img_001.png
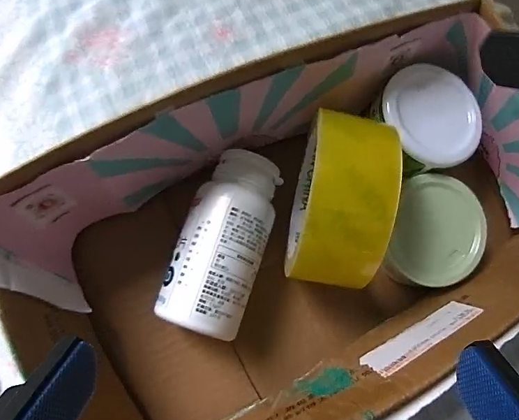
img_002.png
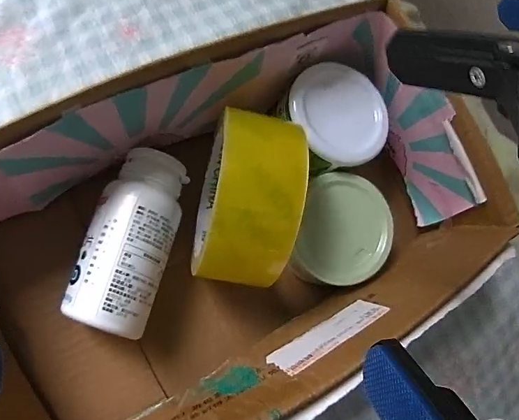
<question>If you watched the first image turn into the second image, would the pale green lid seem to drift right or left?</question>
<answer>left</answer>
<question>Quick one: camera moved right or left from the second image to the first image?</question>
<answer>left</answer>
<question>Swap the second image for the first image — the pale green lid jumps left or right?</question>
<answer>right</answer>
